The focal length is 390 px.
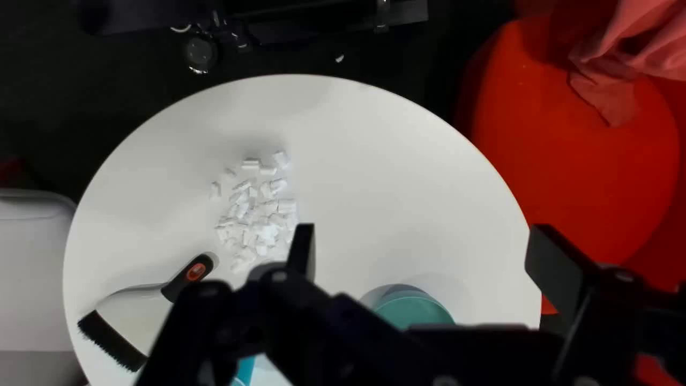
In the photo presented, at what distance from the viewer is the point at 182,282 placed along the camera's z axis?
70.7 cm

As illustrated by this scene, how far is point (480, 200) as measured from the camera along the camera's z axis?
695mm

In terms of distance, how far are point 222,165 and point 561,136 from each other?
85.7cm

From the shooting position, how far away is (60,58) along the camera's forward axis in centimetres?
137.2

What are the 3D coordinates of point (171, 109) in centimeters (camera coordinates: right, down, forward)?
(-29.0, -14.2, 65.4)

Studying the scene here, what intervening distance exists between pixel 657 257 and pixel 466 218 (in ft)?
2.406

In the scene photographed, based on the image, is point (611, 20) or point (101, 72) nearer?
point (611, 20)

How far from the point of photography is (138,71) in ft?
4.544

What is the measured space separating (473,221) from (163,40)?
48.19 inches

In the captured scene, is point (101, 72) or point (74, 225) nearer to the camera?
point (74, 225)

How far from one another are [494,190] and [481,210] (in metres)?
0.042

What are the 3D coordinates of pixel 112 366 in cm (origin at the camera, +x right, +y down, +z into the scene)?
(-46.7, 34.4, 78.7)

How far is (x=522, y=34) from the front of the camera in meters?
0.973

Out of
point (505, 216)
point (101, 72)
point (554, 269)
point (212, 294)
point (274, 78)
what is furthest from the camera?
point (101, 72)

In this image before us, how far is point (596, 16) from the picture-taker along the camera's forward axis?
0.853 metres

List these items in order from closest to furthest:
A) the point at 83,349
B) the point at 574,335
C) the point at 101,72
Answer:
the point at 574,335 → the point at 83,349 → the point at 101,72

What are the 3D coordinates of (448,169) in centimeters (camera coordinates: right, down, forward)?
(17.7, -4.4, 68.1)

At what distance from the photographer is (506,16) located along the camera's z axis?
1327 millimetres

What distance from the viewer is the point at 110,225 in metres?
0.711

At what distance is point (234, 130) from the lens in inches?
26.20

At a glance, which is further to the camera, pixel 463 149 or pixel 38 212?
pixel 38 212

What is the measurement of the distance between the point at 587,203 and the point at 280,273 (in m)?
1.175

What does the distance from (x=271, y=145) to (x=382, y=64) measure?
0.820 metres
